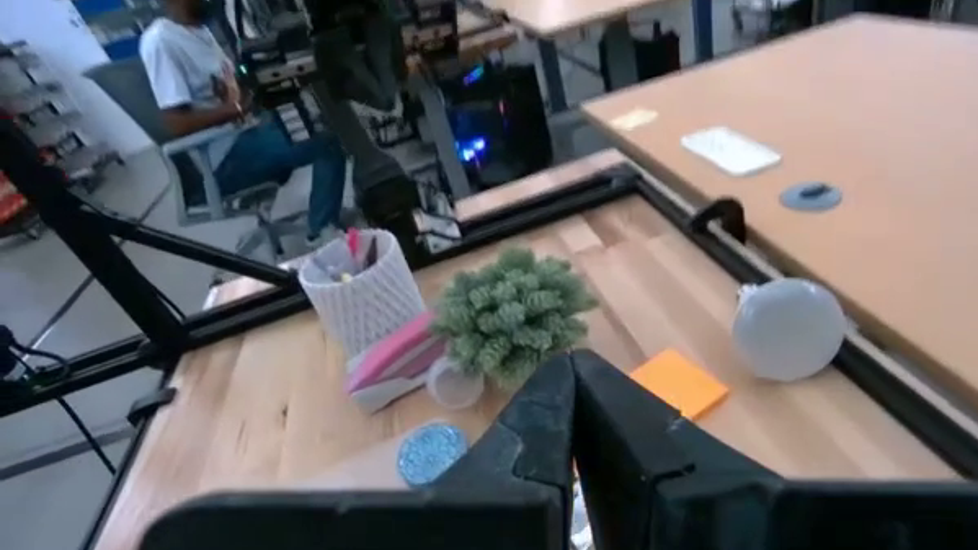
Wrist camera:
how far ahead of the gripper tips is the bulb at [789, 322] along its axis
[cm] Looks like 31.0 centimeters.
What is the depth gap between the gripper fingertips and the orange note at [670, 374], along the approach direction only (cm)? Approximately 34.9 centimeters.
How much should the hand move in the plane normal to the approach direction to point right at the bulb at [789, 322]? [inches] Move the gripper 8.4 inches right and 5.1 inches down.
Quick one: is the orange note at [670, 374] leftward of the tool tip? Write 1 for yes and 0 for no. 0
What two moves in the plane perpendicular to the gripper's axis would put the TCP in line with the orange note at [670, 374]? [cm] Go 13.0 centimeters right and 20.1 centimeters down.
